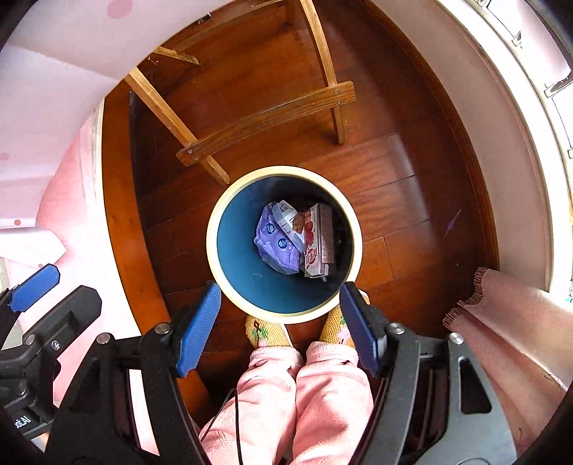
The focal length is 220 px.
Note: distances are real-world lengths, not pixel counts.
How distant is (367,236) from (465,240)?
356 millimetres

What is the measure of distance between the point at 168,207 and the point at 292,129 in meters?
0.53

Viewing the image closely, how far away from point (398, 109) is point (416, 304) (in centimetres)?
64.0

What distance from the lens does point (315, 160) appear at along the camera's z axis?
0.64m

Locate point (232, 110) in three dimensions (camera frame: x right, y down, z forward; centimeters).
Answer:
(-17.7, -42.7, 71.0)

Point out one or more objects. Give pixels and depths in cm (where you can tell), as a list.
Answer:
- purple wrapper (276, 245): 52.5 cm
- pink fringed fabric (509, 322)
- round bin (214, 250)
- white-blue box (285, 222)
- crossbar (265, 122): 45.2 cm
- red strawberry milk carton (317, 245)

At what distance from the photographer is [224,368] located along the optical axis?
0.71m

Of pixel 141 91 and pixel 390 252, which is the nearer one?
pixel 141 91

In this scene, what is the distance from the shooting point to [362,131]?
0.61 meters

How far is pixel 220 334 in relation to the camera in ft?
2.34

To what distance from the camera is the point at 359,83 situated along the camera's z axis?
0.61 meters

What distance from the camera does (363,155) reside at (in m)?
0.61

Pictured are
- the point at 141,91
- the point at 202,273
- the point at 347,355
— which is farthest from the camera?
the point at 202,273

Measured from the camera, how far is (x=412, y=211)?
1.884 ft

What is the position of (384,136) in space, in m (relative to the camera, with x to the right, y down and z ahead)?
(0.324, -0.285, 0.595)

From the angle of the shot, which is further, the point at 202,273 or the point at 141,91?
the point at 202,273

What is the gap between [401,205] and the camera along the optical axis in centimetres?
58.2

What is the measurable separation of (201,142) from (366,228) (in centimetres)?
49.9
